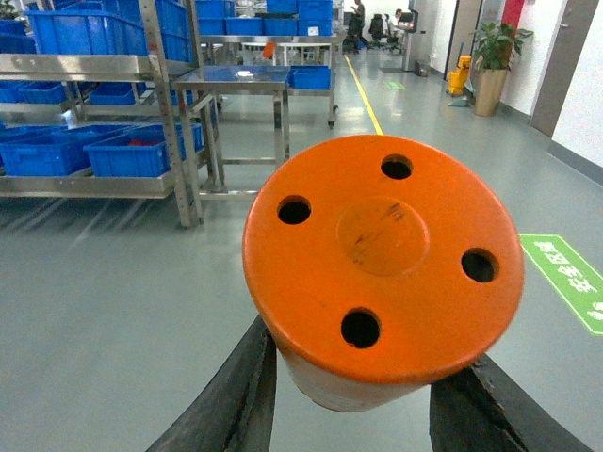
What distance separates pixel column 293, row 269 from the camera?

0.062 m

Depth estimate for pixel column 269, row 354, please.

0.084 m

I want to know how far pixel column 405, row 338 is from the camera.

0.060 m

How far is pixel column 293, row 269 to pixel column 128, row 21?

2.015 m

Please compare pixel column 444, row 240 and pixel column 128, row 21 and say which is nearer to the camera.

pixel column 444, row 240

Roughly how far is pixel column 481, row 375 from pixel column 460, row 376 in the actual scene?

0.007 m

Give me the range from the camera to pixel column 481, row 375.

0.074 m

